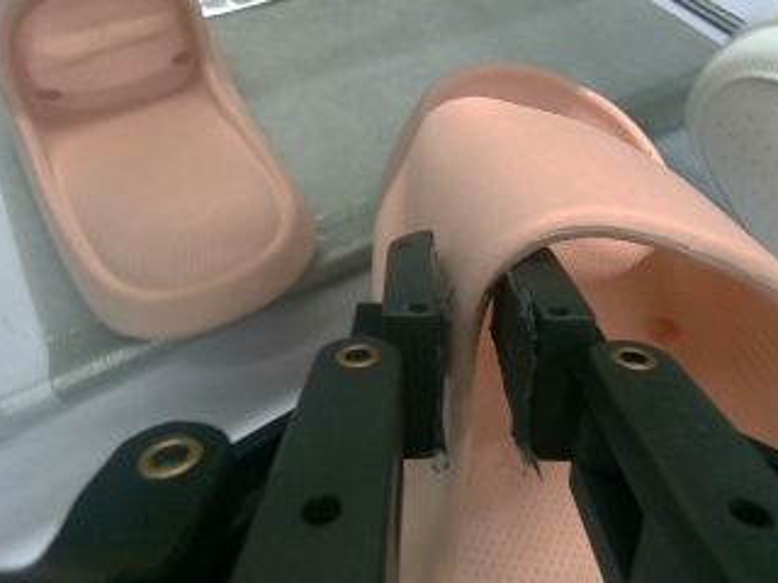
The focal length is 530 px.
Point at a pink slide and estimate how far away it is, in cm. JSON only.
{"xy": [178, 219], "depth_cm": 19.3}
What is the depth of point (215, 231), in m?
0.191
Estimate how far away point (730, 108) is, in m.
0.205
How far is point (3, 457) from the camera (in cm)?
17.7
